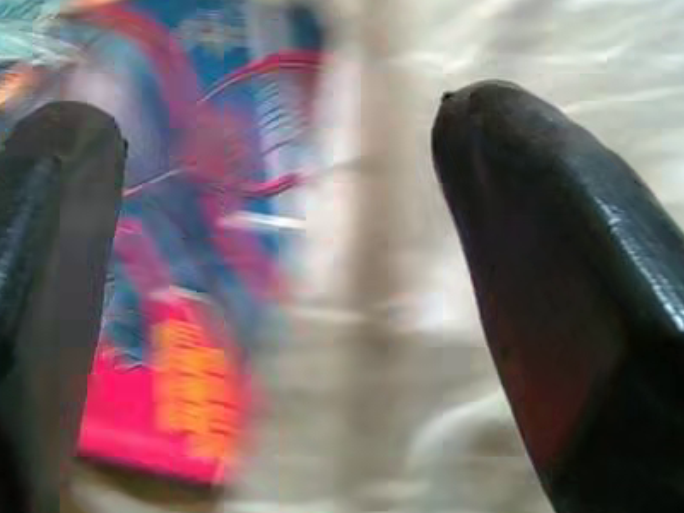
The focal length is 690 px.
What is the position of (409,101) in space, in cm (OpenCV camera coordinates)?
(2.1, -4.9, 21.4)

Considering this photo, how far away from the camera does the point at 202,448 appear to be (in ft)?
0.584

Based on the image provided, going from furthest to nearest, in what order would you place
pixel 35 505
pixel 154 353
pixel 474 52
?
1. pixel 474 52
2. pixel 154 353
3. pixel 35 505

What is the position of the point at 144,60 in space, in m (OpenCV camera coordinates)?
(-0.062, -0.062, 0.206)

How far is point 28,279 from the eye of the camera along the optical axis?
5.7 cm

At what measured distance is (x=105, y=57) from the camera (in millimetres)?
206

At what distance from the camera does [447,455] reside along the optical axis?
187 mm

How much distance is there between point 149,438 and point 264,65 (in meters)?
0.115

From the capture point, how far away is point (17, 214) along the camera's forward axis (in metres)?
0.060

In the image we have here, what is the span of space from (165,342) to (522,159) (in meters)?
0.132

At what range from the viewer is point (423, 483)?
0.185 metres

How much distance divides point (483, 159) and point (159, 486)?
134mm

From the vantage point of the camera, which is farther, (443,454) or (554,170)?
(443,454)

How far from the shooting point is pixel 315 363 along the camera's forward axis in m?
0.189

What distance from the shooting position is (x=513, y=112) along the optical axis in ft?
0.264

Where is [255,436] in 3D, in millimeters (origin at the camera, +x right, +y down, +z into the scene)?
(-23, 47, 181)

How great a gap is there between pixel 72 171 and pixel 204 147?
13.3 cm

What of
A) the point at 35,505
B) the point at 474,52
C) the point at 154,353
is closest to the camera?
the point at 35,505

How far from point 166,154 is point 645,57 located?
0.158 m

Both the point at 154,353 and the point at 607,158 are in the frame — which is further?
the point at 154,353

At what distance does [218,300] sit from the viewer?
0.615 feet

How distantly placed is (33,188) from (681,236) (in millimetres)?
61

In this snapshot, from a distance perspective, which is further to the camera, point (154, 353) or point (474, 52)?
point (474, 52)
